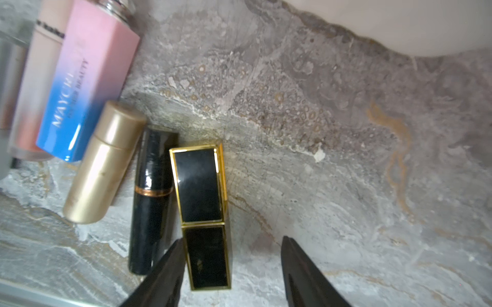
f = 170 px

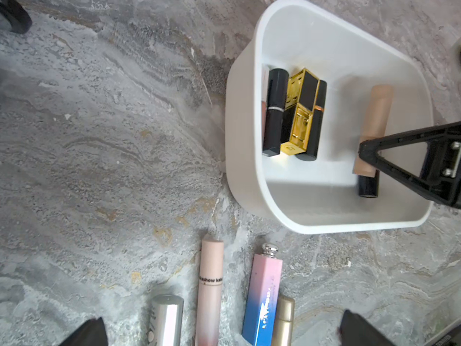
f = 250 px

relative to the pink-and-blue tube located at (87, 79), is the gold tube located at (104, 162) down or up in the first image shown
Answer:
Down.
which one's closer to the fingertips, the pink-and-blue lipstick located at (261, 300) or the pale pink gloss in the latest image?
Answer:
The pale pink gloss.
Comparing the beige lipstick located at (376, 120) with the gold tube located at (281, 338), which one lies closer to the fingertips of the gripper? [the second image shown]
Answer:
The gold tube.
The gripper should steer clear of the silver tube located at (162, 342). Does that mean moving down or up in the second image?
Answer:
Up.
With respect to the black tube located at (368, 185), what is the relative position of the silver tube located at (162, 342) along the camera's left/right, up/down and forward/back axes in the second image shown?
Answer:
21.2 centimetres to the left; 10.0 centimetres down; 12.2 centimetres back.
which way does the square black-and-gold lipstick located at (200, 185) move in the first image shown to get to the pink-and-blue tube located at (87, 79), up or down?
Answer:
Up.
